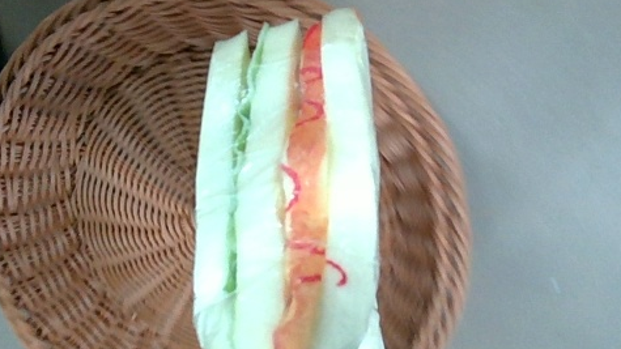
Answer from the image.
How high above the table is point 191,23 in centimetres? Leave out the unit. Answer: 3.2
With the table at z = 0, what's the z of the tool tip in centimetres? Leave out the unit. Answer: 16.8
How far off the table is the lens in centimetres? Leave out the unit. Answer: 31.1
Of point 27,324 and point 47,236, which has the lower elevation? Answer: point 47,236
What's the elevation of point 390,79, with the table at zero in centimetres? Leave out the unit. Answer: 5.6
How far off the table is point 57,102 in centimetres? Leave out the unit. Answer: 3.3
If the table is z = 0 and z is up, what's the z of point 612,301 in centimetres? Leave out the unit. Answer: 0.0
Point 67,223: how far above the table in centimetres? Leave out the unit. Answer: 1.5
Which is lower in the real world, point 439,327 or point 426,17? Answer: point 426,17
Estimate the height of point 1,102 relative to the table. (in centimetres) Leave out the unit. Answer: 5.1
